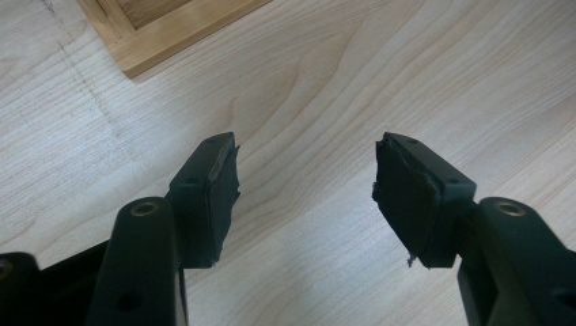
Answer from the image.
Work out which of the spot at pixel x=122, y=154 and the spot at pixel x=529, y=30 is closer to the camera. the spot at pixel x=122, y=154
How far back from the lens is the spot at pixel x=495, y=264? 61 mm
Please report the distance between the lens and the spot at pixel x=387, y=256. 184 mm
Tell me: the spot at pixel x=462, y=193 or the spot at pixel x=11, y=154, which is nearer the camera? the spot at pixel x=462, y=193
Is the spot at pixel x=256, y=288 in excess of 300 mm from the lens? nope
